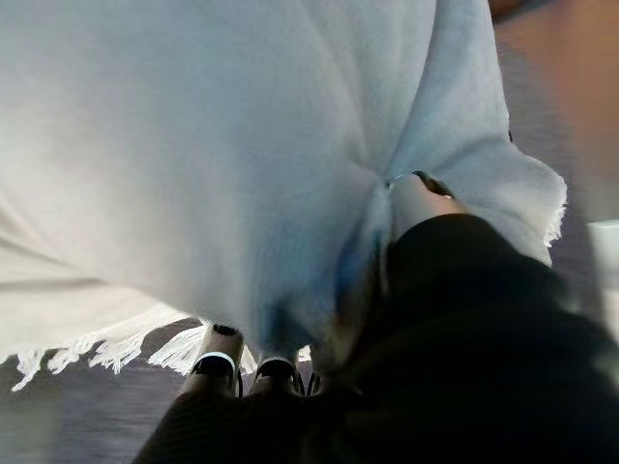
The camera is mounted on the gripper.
From the camera, how far is the surface at (14, 388)? 19.2 centimetres
How far off is the surface at (582, 191) from whoever took this picture? 65.6 centimetres
If I drew a straight line from the surface at (14, 388) to the surface at (582, 191), how long would it be? 94.2 centimetres
